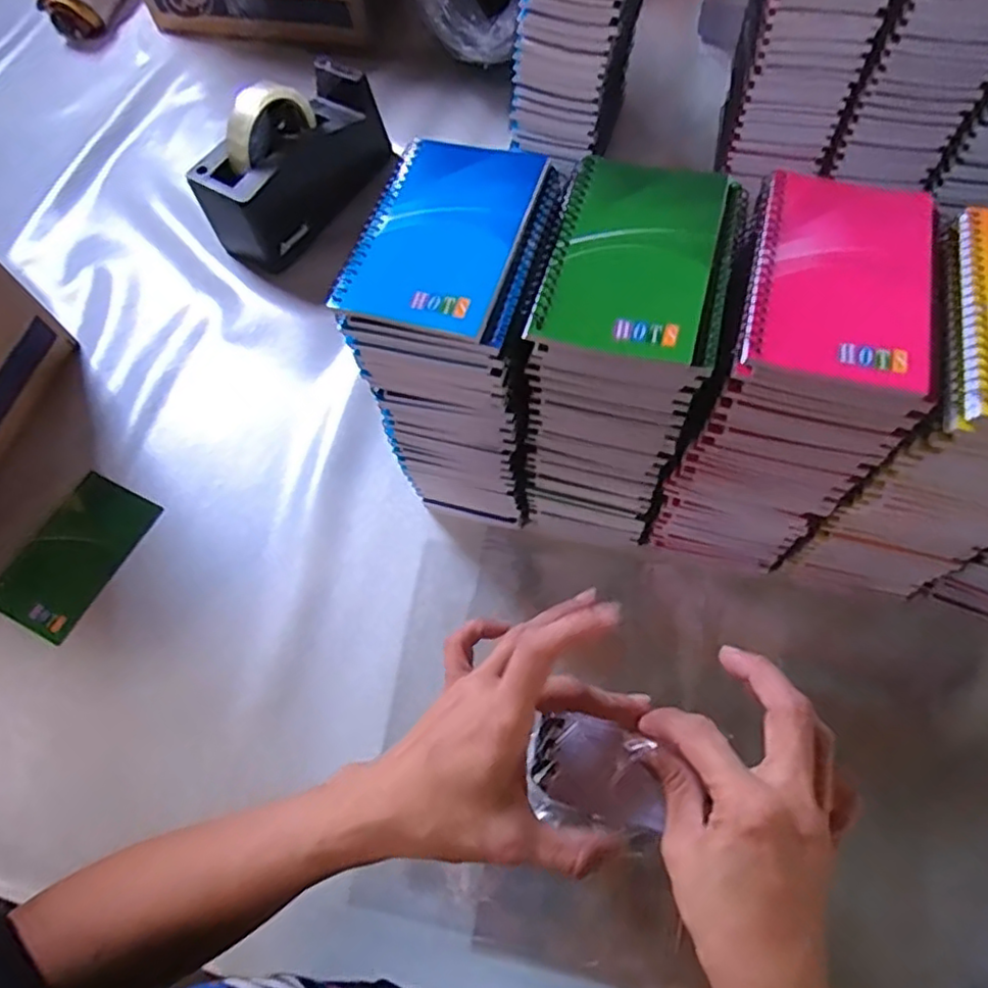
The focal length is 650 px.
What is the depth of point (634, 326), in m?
0.388
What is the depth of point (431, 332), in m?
0.403
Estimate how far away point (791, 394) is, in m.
0.369
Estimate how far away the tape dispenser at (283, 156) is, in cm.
64.3
